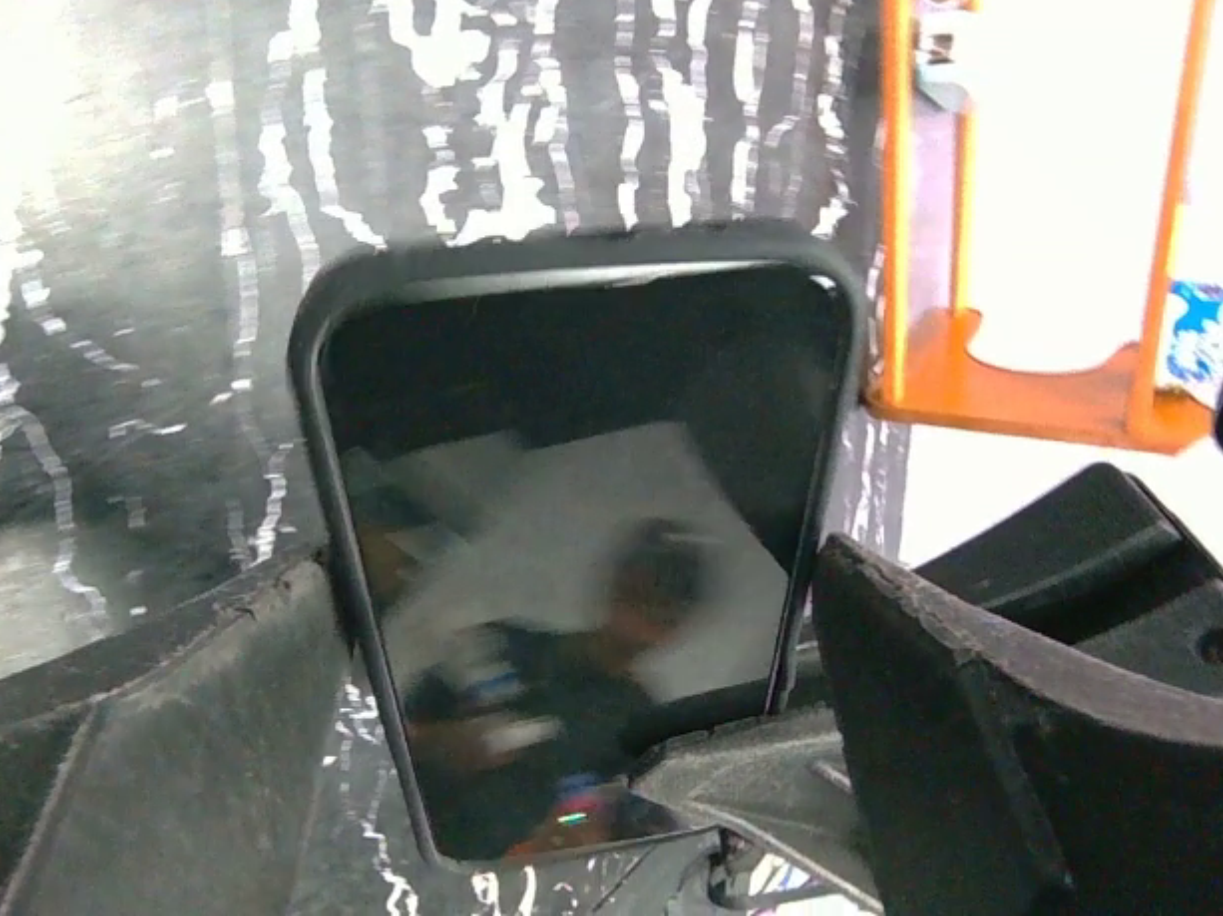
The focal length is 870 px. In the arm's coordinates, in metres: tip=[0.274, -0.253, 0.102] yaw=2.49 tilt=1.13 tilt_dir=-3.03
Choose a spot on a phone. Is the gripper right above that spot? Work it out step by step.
Phone: pixel (585, 537)
Where the gripper would land: (583, 547)
Error right in the image ~ -0.016 m
Error up in the image ~ 0.008 m
Image right, in the arm's axes = (cos(yaw), sin(yaw)) = (cos(2.49), sin(2.49)) = (-0.795, 0.606)
Image up, in the arm's axes = (-sin(yaw), cos(yaw)) = (-0.606, -0.795)
Move = error right * image right + error up * image up = -0.016 * (-0.795, 0.606) + 0.008 * (-0.606, -0.795) = (0.008, -0.016) m
New position = tip + move = (0.274, -0.253) + (0.008, -0.016) = (0.282, -0.269) m
Length of the move = sqrt(0.008**2 + (-0.016)**2) = 0.018 m
Lined up (within 0.02 m)? 0.018 < 0.02, so yes
